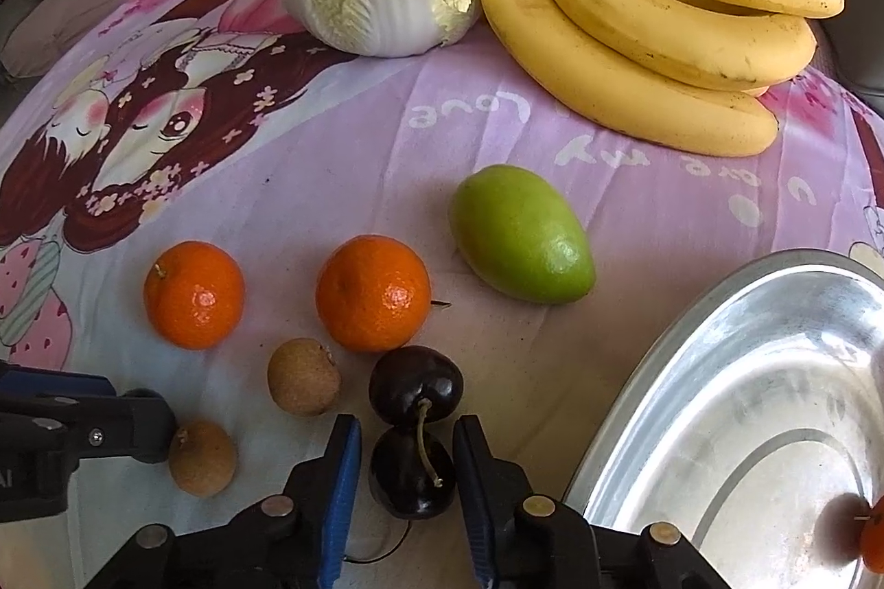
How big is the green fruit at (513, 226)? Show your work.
Physical size ≈ 5.0 cm
Opposite edges: (480, 170), (559, 304)
Apparent size = √((559 − 480)² + (304 − 170)²) = 156 px
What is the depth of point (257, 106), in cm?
20.1
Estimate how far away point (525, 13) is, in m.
0.146
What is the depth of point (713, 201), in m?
0.142
